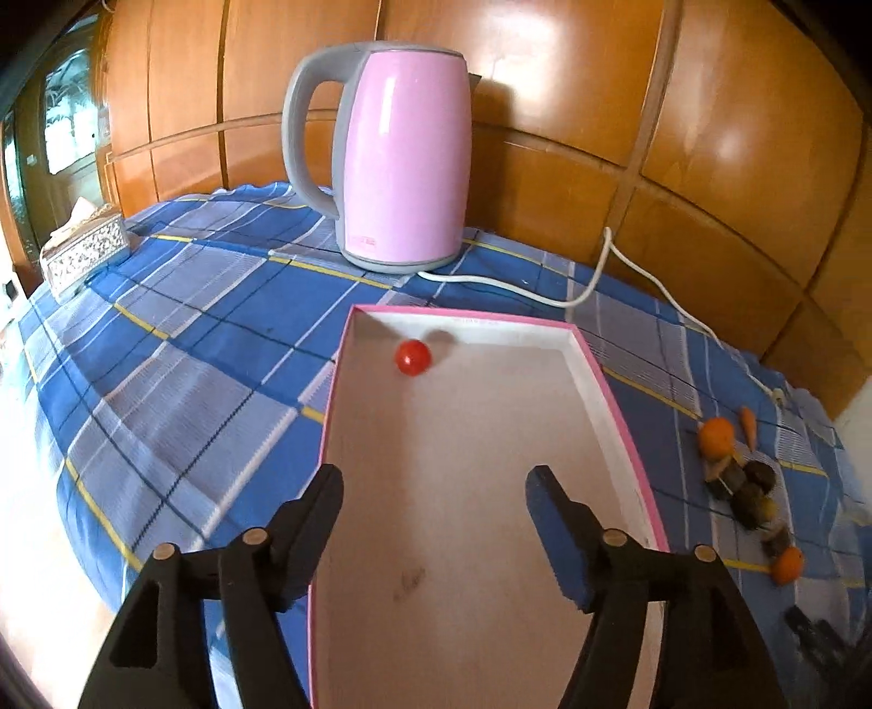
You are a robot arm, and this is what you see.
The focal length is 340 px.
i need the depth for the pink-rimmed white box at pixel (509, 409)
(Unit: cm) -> Depth: 23.3 cm.
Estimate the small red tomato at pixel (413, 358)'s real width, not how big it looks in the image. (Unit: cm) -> About 2.6 cm.
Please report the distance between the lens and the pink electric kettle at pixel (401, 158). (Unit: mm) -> Looks like 255 mm.
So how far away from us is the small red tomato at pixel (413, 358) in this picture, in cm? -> Close to 23.0 cm.
